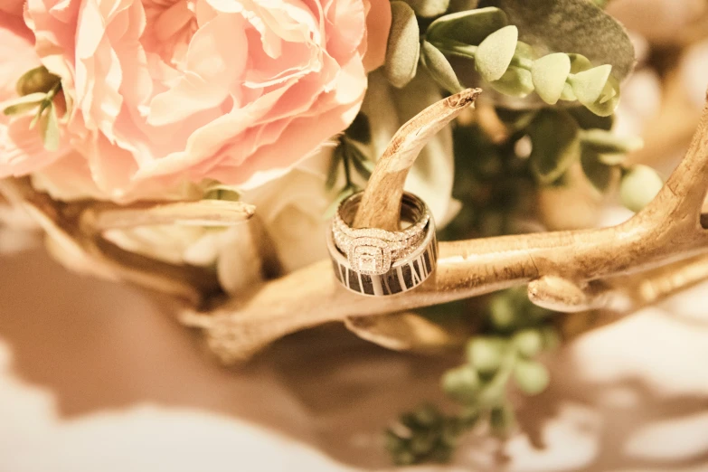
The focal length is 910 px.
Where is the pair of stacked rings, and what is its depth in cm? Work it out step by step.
Position in the image: (382, 250)
Opposite edges: (330, 254), (437, 244)
Apparent span = √((437 − 330)² + (254 − 244)²) = 107 px
True span ≈ 2.2 cm
Distance = focal length × true span ÷ apparent span = 910 × 2.2 ÷ 107 = 18.7 cm
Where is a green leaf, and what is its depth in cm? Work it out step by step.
Position in the image: (466, 26)
Opposite edges: (425, 34), (505, 18)
Apparent span = √((505 − 425)² + (34 − 18)²) = 82 px
True span ≈ 1.7 cm
Distance = focal length × true span ÷ apparent span = 910 × 1.7 ÷ 82 = 18.9 cm
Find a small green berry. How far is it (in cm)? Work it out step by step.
Position in the image: (486, 354)
Opposite edges: (473, 365), (504, 339)
Apparent span = √((504 − 473)² + (365 − 339)²) = 40 px
True span ≈ 1.0 cm
Distance = focal length × true span ÷ apparent span = 910 × 1.0 ÷ 40 = 22.8 cm
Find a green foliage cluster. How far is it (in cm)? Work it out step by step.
Position in the image: (482, 382)
Opposite edges: (408, 463), (545, 311)
Apparent span = √((545 − 408)² + (463 − 311)²) = 205 px
True span ≈ 5.3 cm
Distance = focal length × true span ÷ apparent span = 910 × 5.3 ÷ 205 = 23.5 cm
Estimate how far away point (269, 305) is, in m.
0.227
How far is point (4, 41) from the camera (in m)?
0.195
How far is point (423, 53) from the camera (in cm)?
19.3
